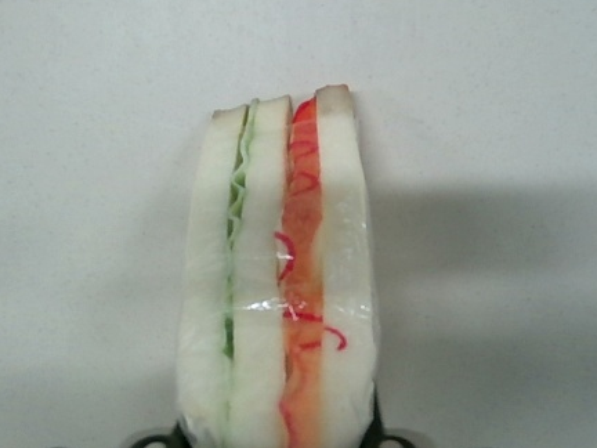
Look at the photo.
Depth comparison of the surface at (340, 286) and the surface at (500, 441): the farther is the surface at (500, 441).
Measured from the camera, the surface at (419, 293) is 19.2 cm away.
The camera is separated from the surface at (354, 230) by 13.5 cm.
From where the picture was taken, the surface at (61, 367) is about 20.8 cm away.
